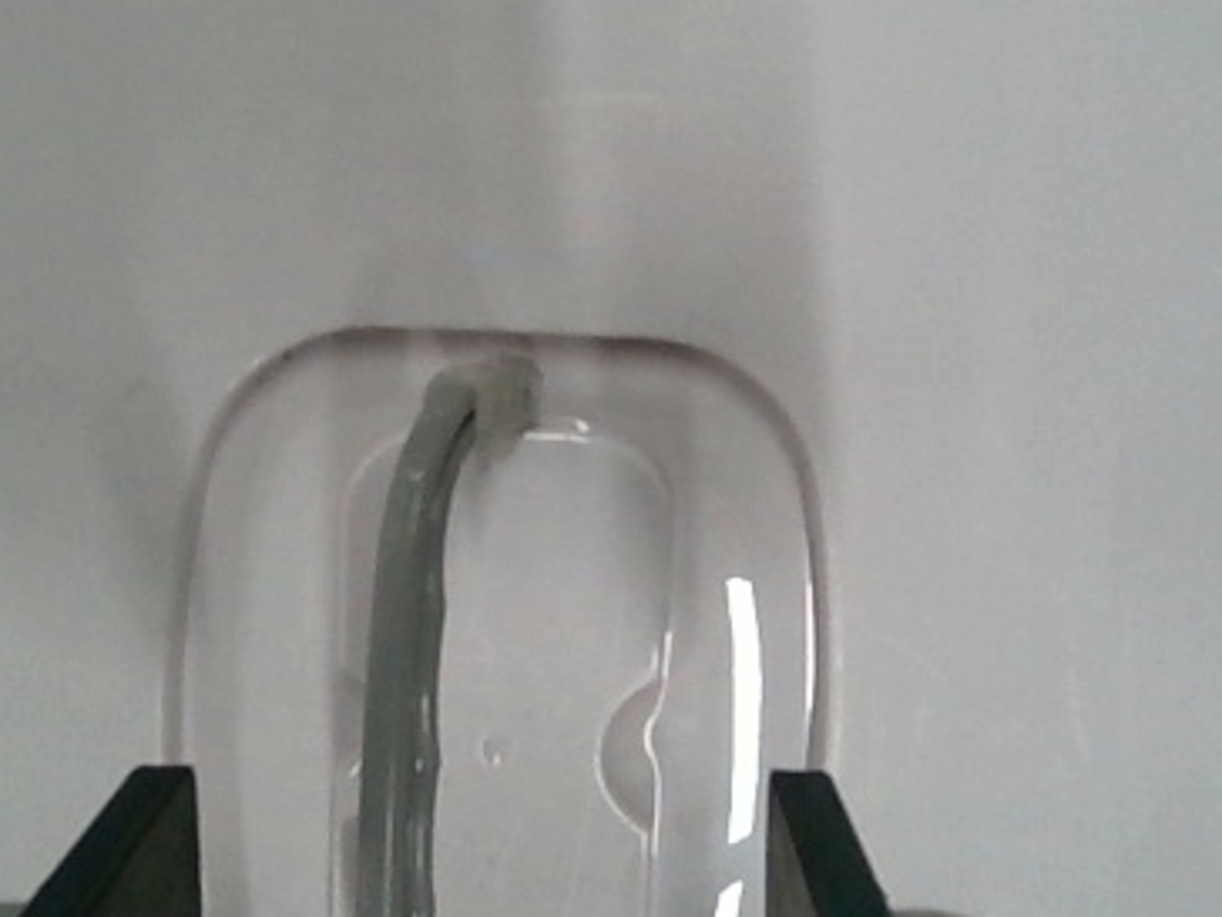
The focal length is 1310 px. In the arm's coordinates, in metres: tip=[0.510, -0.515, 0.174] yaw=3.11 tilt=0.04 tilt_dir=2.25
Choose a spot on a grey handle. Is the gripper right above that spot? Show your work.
Grey handle: at (401, 764)
Spot straight below the gripper: (487, 758)
Offset right in the picture ≈ -0.012 m
Offset up in the picture ≈ 0.003 m
Picture right, in the arm's axes = (cos(yaw), sin(yaw)) = (cos(3.11), sin(3.11)) = (-1.000, 0.032)
Picture up, in the arm's axes = (-sin(yaw), cos(yaw)) = (-0.032, -1.000)
Move = offset right · picture right + offset up · picture up = -0.012 · (-1.000, 0.032) + 0.003 · (-0.032, -1.000) = (0.012, -0.003) m
New position = tip + move = (0.510, -0.515) + (0.012, -0.003) = (0.522, -0.518) m
Distance to move = √(0.012² + (-0.003)²) = 0.012 m
Lined up (within 0.02 m)? 0.012 < 0.02, so yes
